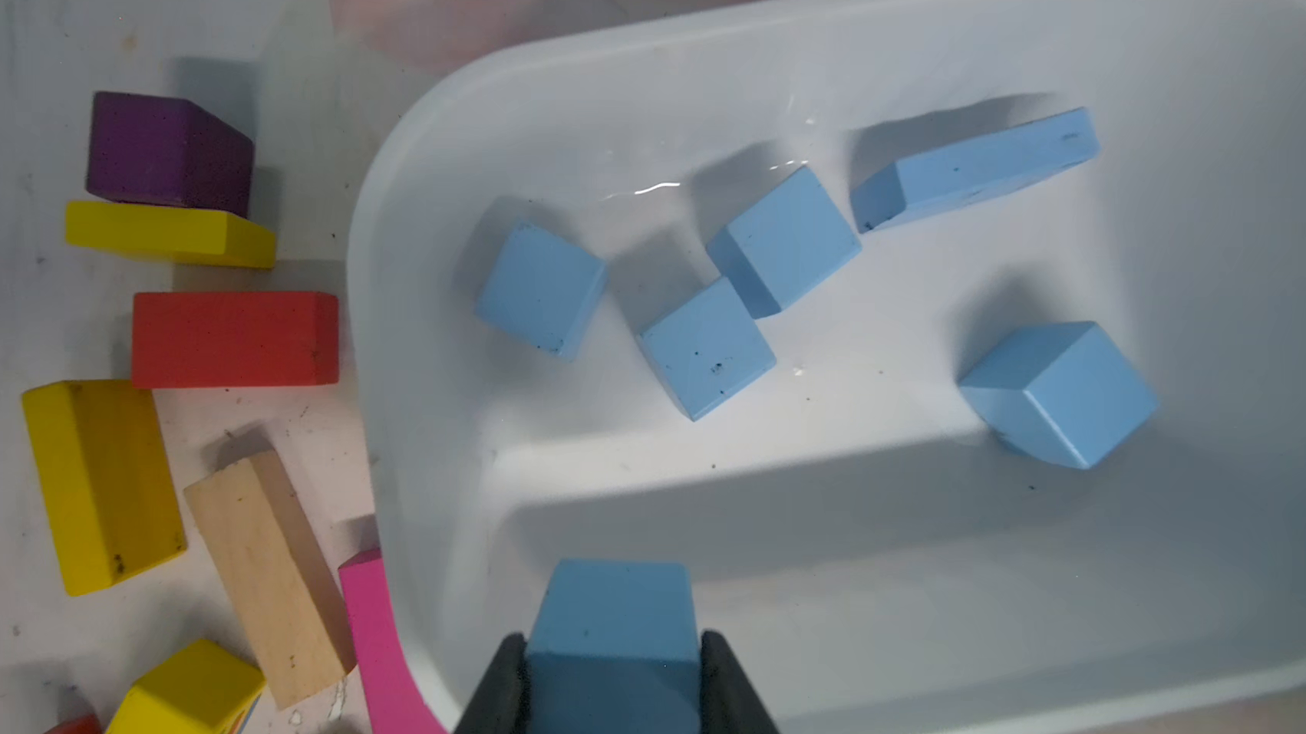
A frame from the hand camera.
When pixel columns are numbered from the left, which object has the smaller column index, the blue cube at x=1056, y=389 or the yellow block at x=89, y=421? the yellow block
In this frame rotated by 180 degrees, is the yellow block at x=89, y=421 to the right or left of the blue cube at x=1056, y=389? right
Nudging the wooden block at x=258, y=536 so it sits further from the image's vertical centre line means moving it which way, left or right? left
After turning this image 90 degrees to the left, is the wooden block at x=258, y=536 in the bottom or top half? bottom
